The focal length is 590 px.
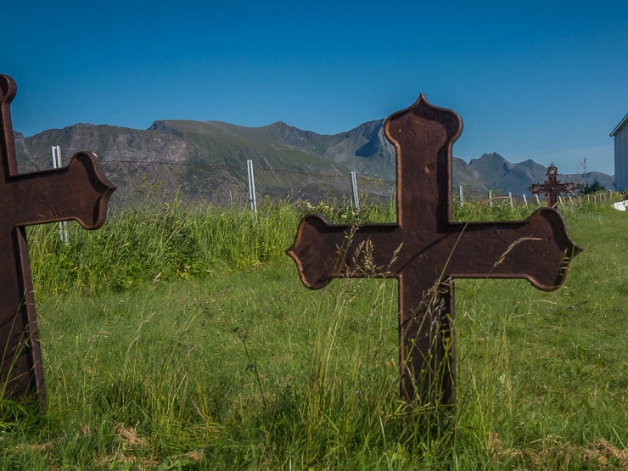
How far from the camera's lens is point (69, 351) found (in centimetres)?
399

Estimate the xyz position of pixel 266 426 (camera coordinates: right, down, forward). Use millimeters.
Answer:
(-182, 772, 2425)

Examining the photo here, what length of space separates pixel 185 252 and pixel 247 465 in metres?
6.26

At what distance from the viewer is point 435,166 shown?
7.59 ft

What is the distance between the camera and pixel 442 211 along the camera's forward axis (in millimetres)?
2353

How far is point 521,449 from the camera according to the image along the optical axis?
213 centimetres

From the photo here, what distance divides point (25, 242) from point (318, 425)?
70.8 inches

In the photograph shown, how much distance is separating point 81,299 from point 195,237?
7.94ft

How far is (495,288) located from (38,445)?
15.7ft

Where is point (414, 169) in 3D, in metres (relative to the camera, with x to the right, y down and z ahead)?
(0.41, -0.27, 2.35)

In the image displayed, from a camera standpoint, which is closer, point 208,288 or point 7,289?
point 7,289

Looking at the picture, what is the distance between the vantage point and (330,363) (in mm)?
2769

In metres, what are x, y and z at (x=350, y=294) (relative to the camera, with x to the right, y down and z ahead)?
(0.22, 0.35, 3.53)

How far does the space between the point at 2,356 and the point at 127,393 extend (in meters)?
0.64

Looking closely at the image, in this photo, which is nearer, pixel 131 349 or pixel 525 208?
pixel 131 349

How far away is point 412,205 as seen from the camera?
2388 mm

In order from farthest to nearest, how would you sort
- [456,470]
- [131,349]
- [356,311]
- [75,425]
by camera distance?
[356,311], [131,349], [75,425], [456,470]

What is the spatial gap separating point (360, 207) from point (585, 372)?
8.54 metres

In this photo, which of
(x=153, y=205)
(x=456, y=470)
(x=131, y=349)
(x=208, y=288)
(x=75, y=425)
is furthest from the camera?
(x=153, y=205)

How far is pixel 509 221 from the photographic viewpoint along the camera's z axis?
2.28 metres

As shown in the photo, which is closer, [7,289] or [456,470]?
[456,470]

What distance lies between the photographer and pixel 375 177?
16.2 metres

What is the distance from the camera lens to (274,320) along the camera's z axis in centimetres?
502
